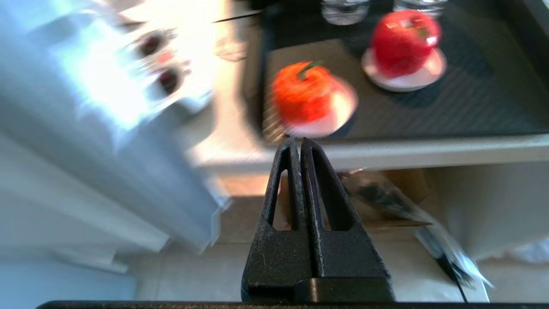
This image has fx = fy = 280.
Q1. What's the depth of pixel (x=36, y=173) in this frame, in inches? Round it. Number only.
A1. 7

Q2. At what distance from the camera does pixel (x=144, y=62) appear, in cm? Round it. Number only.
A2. 41

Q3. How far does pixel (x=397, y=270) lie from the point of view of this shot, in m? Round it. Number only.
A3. 1.05

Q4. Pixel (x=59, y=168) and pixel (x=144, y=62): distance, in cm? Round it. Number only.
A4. 27

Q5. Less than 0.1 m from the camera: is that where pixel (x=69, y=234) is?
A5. No.

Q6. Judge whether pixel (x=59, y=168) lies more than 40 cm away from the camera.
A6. No.

